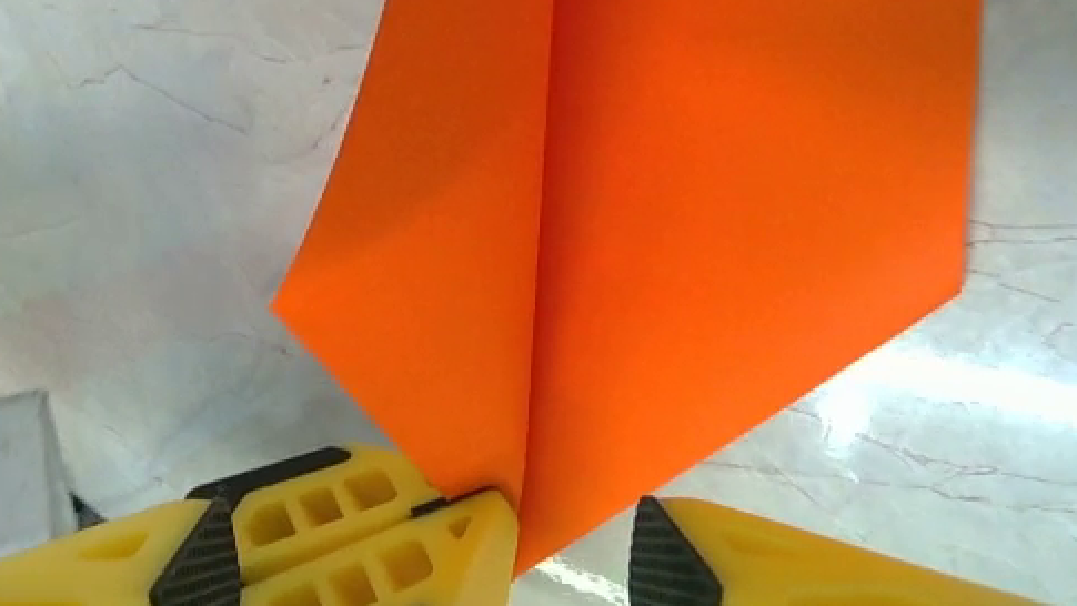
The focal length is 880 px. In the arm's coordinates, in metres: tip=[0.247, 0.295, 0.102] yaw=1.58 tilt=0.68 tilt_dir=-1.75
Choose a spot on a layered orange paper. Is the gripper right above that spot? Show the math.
Layered orange paper: at (653, 176)
Where the gripper would land: (745, 268)
Gap right in the picture: about -0.019 m
Gap up in the picture: about 0.015 m
Picture right, in the arm's axes = (cos(yaw), sin(yaw)) = (cos(1.58), sin(1.58)) = (-0.009, 1.000)
Picture up, in the arm's axes = (-sin(yaw), cos(yaw)) = (-1.000, -0.009)
Move = gap right * picture right + gap up * picture up = -0.019 * (-0.009, 1.000) + 0.015 * (-1.000, -0.009) = (-0.015, -0.019) m
Goal = tip + move = (0.247, 0.295) + (-0.015, -0.019) = (0.232, 0.276) m
Length of the move = sqrt((-0.015)^2 + (-0.019)^2) = 0.024 m
Lined up (within 0.02 m)? 0.024 >= 0.02, so no
